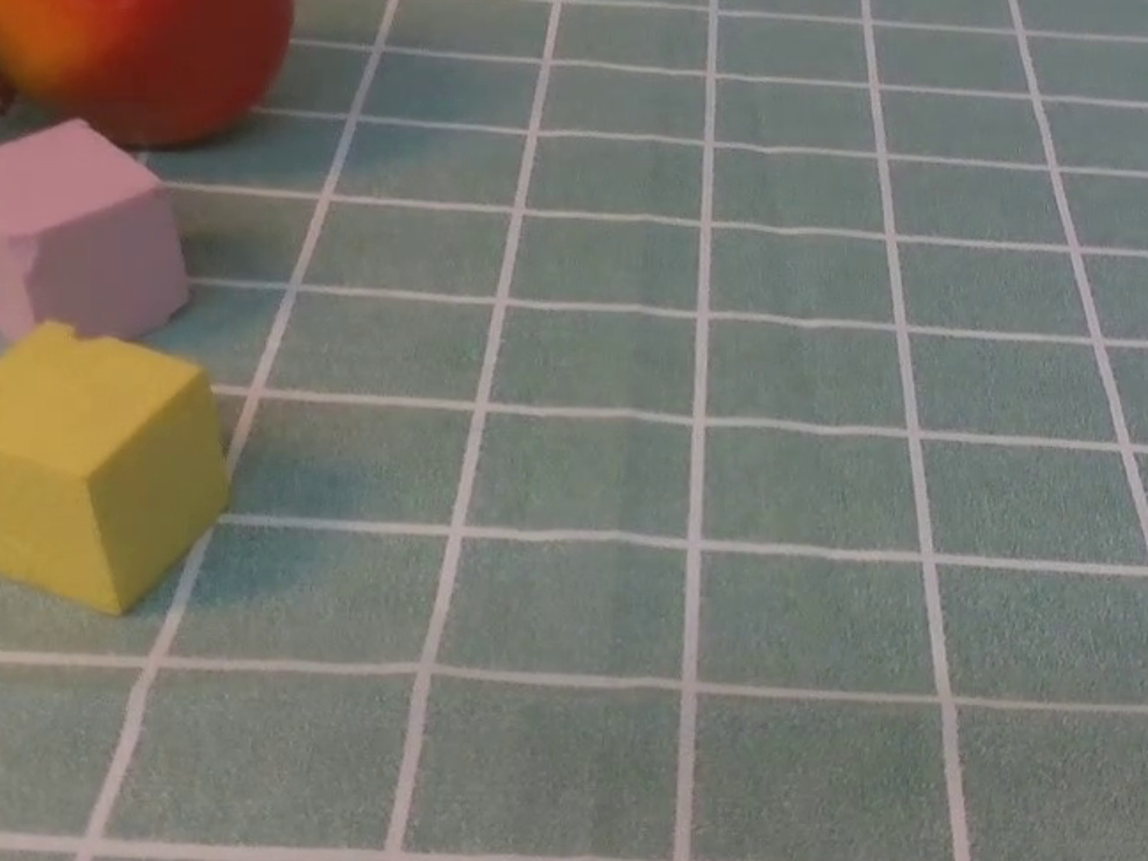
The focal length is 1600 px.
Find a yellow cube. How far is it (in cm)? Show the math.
Location: (71, 440)
Edges: (35, 585), (118, 340)
Size in pixels = √((118 − 35)² + (585 − 340)²) = 259 px
Actual size ≈ 4.8 cm
Distance = focal length × actual size / size in pixels = 1600 × 4.8 / 259 = 29.7 cm
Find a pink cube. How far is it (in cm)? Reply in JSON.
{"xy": [55, 206], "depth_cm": 33.6}
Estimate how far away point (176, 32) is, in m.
0.38
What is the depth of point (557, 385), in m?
0.36
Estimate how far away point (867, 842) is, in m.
0.27
